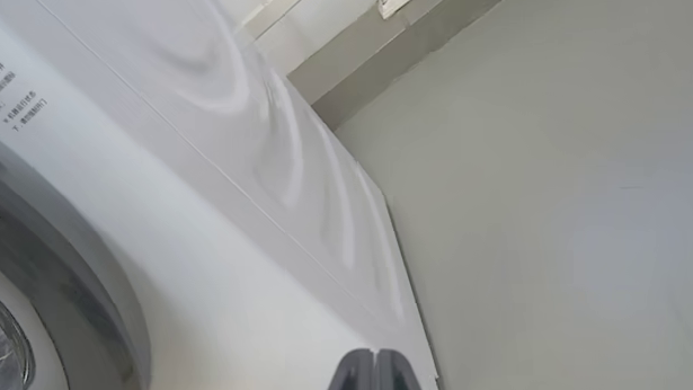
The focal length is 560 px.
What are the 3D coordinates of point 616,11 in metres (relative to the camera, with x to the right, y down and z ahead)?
(0.399, -0.266, 0.837)

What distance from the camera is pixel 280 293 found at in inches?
16.47

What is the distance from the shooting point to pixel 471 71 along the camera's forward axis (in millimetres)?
996

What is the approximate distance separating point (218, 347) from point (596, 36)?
0.702m

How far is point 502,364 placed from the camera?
0.529 metres

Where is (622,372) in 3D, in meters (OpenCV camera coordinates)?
(0.238, 0.151, 0.447)

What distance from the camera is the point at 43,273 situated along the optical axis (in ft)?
1.100

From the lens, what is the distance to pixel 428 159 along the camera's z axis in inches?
34.56

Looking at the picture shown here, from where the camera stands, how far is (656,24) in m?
0.755

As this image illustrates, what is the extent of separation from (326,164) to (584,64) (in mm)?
410

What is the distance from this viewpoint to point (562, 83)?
793 mm

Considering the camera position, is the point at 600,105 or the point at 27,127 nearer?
the point at 27,127

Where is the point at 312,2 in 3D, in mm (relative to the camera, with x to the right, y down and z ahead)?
(-65, -385, 1186)

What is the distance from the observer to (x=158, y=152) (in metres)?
0.359

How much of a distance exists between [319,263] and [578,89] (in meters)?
0.495

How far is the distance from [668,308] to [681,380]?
7.0 centimetres

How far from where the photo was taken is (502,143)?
787mm

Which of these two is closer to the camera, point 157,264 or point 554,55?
point 157,264

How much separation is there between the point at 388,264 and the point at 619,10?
0.534m

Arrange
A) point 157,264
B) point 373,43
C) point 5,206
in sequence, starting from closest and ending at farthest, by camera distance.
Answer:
point 5,206
point 157,264
point 373,43

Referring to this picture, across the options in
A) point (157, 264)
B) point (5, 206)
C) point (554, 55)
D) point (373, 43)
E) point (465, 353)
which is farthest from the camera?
point (373, 43)

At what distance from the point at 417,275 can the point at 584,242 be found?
211mm

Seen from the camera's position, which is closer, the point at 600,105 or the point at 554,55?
the point at 600,105
